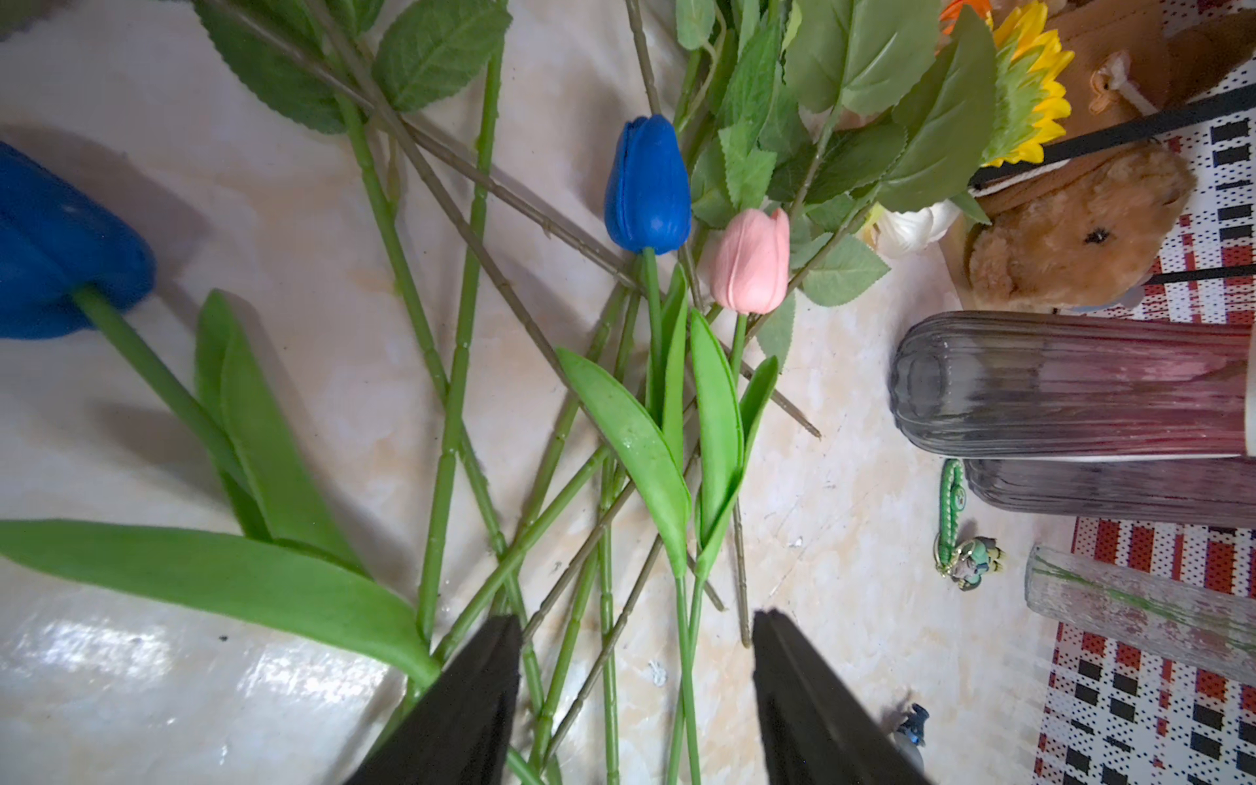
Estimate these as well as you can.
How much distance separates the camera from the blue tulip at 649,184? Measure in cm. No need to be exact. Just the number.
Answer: 16
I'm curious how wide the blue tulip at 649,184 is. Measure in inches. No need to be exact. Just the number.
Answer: 1
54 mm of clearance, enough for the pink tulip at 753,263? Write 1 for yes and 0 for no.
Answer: 1
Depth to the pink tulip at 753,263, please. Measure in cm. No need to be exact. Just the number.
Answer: 19
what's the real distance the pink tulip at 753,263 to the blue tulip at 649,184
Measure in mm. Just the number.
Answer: 57
